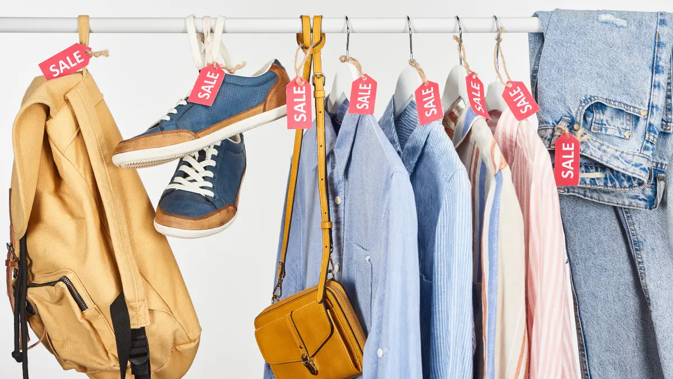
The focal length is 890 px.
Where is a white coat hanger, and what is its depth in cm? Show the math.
Pixel: (406, 82)
Edge pixels: (399, 114), (408, 16)
Apparent span = √((408 − 399)² + (114 − 16)²) = 98 px
Real span ≈ 15.2 cm
Distance from the camera = focal length × real span / apparent span = 890 × 15.2 / 98 = 138.0 cm
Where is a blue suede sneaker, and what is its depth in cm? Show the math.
Pixel: (209, 120)
Edge pixels: (115, 164), (289, 81)
Apparent span = √((289 − 115)² + (164 − 81)²) = 193 px
Real span ≈ 28.6 cm
Distance from the camera = focal length × real span / apparent span = 890 × 28.6 / 193 = 131.9 cm
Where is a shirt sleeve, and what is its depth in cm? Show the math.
Pixel: (452, 283)
Edge pixels: (450, 376), (456, 172)
Apparent span = √((456 − 450)² + (376 − 172)²) = 204 px
Real span ≈ 27.6 cm
Distance from the camera = focal length × real span / apparent span = 890 × 27.6 / 204 = 120.4 cm
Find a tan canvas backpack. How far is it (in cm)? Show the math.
Pixel: (90, 245)
Edge pixels: (39, 78), (130, 375)
Apparent span = √((130 − 39)² + (375 − 78)²) = 311 px
Real span ≈ 47.0 cm
Distance from the camera = focal length × real span / apparent span = 890 × 47.0 / 311 = 134.5 cm
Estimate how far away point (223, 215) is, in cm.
135.7
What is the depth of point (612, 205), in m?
1.398
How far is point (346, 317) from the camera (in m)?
1.312
